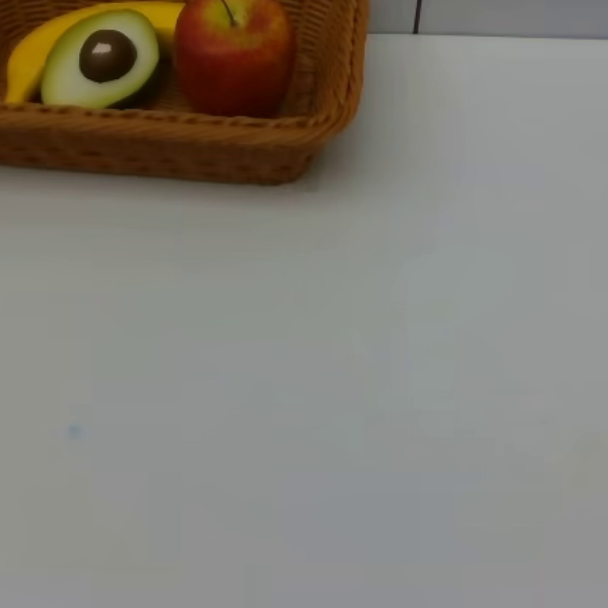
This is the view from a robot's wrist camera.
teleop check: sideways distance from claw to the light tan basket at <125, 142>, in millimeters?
84 mm left.
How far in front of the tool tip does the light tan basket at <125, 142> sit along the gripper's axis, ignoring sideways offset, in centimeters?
Looks like 43.1 cm.
